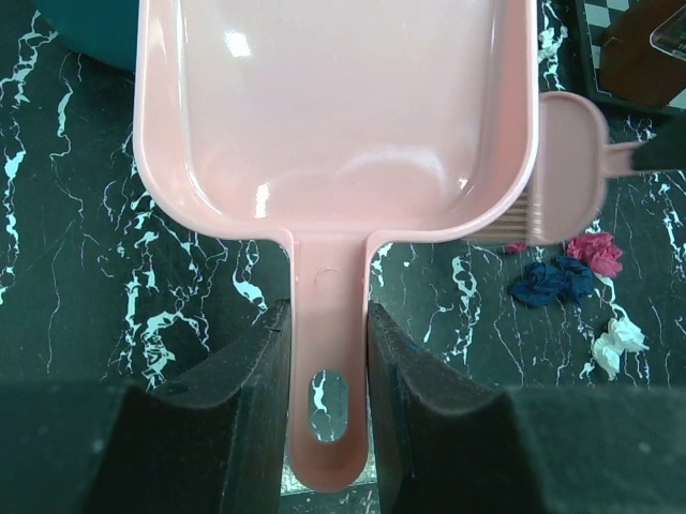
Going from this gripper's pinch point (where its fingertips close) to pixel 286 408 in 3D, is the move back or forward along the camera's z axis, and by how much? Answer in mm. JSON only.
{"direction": "back", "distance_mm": 27}

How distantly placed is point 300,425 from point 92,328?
0.289 metres

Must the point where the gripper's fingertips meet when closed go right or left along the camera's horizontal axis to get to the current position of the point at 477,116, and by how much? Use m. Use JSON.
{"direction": "right", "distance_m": 0.059}

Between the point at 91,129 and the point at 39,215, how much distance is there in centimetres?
9.6

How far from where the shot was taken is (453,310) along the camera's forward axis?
0.422m

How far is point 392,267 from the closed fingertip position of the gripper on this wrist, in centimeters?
27.9

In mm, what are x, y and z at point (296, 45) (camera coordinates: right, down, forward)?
(-16, -87, 169)

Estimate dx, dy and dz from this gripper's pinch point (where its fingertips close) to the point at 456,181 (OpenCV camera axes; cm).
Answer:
(5.1, -5.0, 2.1)

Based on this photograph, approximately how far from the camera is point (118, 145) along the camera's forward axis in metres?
0.400

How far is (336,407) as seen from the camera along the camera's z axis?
0.375 metres

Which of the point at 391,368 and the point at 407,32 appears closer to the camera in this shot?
the point at 391,368

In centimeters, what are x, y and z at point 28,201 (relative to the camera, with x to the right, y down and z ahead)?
(-27.4, -5.2, 37.0)

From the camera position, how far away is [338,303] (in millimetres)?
141

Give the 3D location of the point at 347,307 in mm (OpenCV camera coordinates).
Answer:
(4, 16, 141)

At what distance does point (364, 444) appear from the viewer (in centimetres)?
13.8

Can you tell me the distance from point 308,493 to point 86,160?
36.2 centimetres

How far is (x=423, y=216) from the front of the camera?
6.74 inches

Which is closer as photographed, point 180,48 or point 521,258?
point 180,48

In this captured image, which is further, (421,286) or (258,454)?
(421,286)

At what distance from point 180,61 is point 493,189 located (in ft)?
0.431

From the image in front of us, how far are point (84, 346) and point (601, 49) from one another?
2.230 feet

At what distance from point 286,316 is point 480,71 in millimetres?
124

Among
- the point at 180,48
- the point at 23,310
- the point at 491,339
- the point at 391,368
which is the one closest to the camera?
the point at 391,368

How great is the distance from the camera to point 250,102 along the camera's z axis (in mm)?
170

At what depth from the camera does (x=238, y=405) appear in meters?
0.063

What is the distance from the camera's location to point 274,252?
0.402 meters

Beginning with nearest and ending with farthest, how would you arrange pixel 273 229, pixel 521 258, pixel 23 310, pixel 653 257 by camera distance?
pixel 273 229
pixel 23 310
pixel 521 258
pixel 653 257
